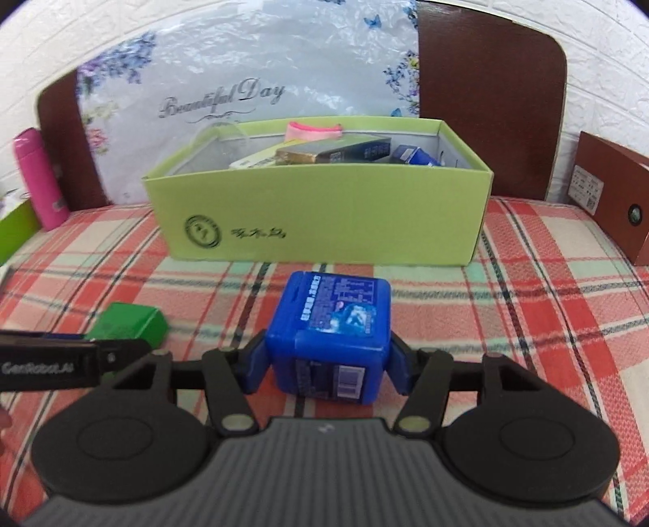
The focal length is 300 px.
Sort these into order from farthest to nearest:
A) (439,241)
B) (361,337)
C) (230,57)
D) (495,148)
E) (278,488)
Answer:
(495,148) → (230,57) → (439,241) → (361,337) → (278,488)

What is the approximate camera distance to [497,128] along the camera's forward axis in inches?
11.78

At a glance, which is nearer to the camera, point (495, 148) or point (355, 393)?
point (355, 393)

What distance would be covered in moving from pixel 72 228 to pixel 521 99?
0.66 meters

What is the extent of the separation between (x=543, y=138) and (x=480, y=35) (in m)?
0.16

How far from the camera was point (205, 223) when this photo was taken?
9.22 inches

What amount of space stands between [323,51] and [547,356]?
355mm

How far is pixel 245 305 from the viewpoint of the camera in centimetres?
21.8

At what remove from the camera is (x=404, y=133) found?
0.31 metres

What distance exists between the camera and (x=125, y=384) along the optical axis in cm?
6.7

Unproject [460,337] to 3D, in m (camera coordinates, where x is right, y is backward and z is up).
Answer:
(0.092, -0.187, -0.051)

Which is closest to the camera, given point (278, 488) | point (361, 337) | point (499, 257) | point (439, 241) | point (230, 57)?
point (278, 488)

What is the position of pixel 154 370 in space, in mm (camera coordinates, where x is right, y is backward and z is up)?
(-52, -76, -32)

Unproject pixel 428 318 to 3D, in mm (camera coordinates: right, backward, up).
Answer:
(73, -203, -39)

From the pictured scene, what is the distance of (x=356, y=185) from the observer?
0.653 ft

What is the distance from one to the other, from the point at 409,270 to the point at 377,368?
138 millimetres

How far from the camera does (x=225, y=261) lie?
259 millimetres

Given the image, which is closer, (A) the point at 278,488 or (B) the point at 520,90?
(A) the point at 278,488

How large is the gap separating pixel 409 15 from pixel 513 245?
0.881ft

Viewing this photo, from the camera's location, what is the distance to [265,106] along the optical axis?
1.029 ft

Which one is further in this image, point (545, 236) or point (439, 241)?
point (545, 236)

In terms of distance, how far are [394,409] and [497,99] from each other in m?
0.35

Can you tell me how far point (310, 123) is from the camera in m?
0.32
